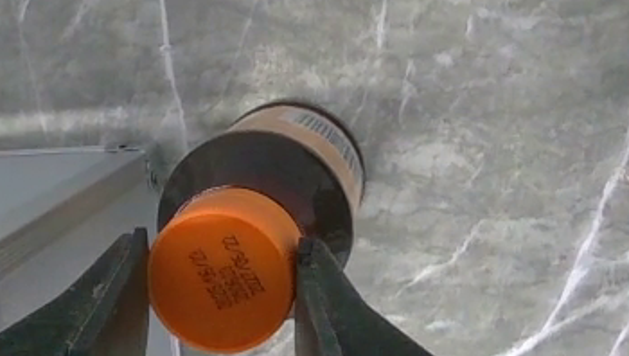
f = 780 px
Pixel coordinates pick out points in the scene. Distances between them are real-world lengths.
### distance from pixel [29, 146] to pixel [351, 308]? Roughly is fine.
roughly 172 mm

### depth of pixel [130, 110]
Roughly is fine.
roughly 239 mm

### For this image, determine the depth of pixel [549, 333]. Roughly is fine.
roughly 240 mm

